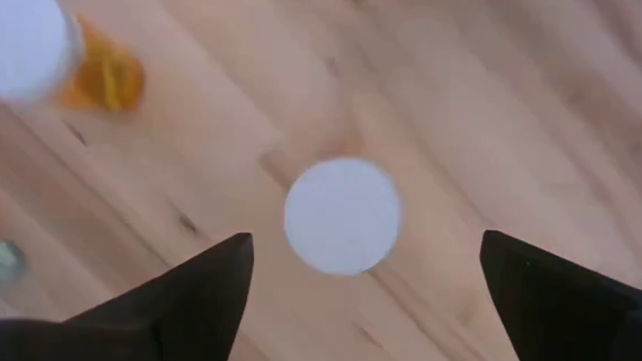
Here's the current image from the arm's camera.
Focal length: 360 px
Compute the depth of the white cap at (343, 214) in camera coordinates. I need it in centimetres. Tell me briefly.
Answer: Close to 13.7 centimetres.
Which is at less depth: pixel (564, 307) or pixel (435, 284)? Tell me briefly.
Answer: Pixel (564, 307), I think.
Measure how far pixel (451, 168) and the white cap at (343, 214) are from each other. I need it in centimetres. Tell me briefly.
Answer: Best guess: 9.4 centimetres.
Estimate how far pixel (564, 307) lies from pixel (490, 276) in the physical scene. I need it in centimetres. Tell me briefly.
Answer: approx 2.9 centimetres
Estimate depth: pixel (632, 34). I need it in centimetres. Answer in a sentence.
Answer: The depth is 20.3 centimetres.
Camera-to-pixel (225, 154) range, in centimetres? Tell me briefly.
Answer: 19.7 centimetres.
